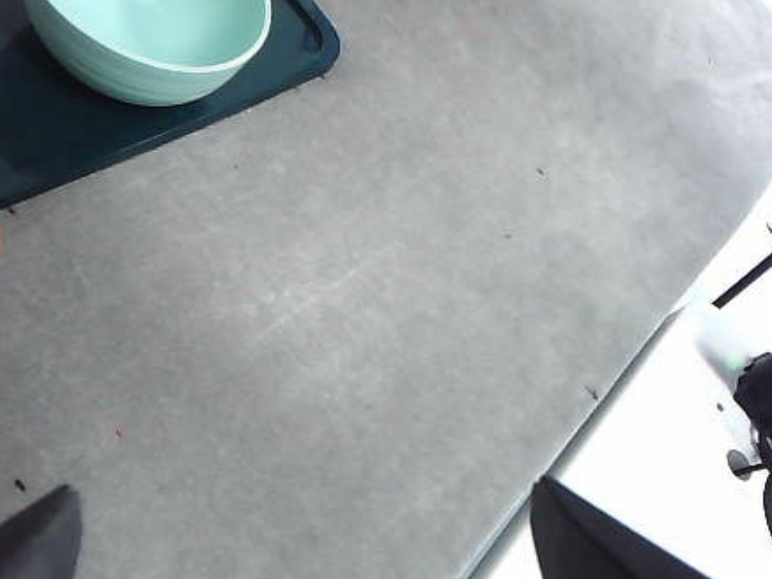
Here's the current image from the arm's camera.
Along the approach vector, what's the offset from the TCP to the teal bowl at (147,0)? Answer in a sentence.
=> The forward offset of the teal bowl at (147,0) from the gripper's fingertips along the approach axis is 35.9 centimeters.
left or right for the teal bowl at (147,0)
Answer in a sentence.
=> To reach the teal bowl at (147,0), the hand has to go left.
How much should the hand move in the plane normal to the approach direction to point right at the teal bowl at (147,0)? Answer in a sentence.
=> To line the gripper up with the teal bowl at (147,0) in its own frame, it should move 8.8 centimeters left and 7.5 centimeters up.
